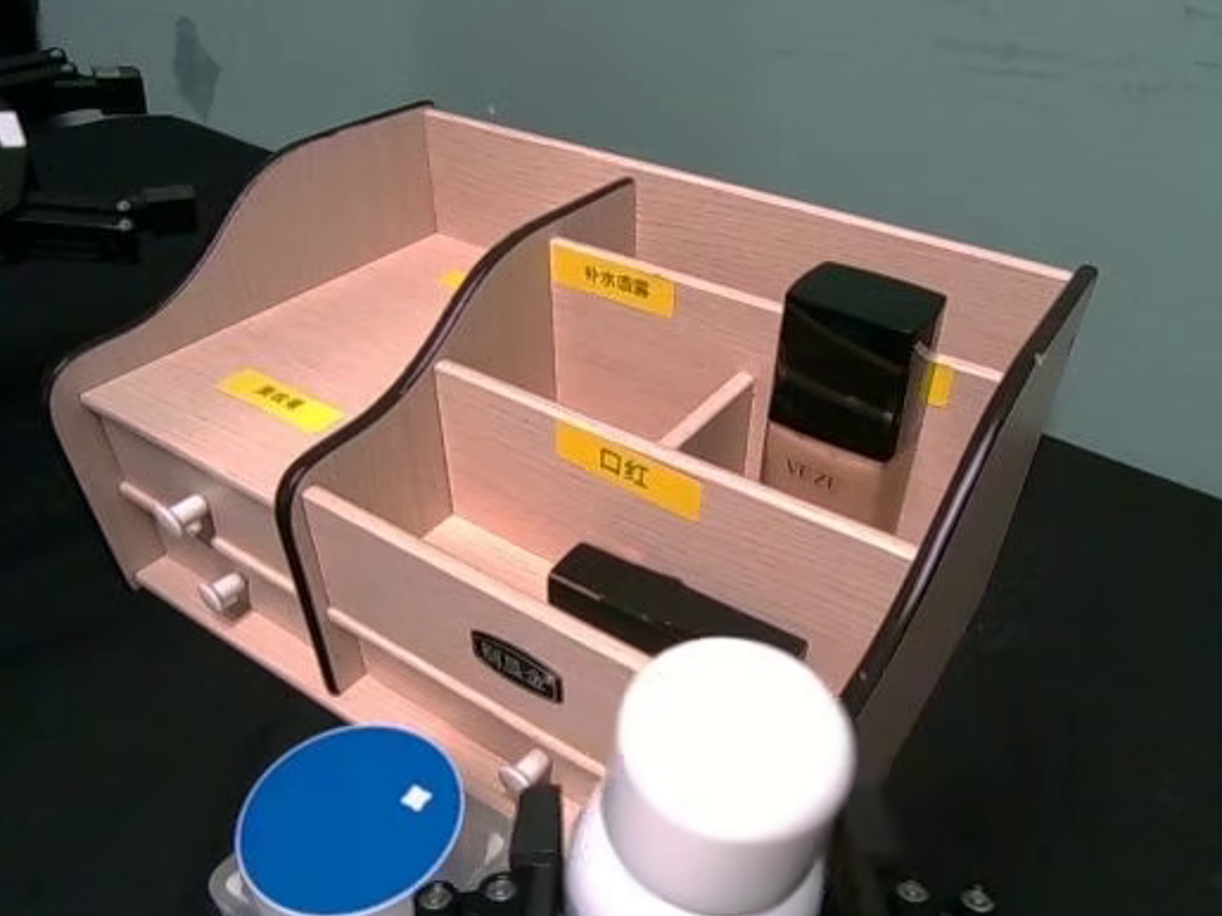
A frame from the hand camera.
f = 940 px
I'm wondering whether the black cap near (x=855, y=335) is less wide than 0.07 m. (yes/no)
yes
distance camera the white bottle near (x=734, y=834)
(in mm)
118
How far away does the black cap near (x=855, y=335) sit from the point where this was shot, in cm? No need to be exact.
24
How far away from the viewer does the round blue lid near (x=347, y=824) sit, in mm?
222
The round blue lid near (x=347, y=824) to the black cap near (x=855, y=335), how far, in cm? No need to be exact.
17
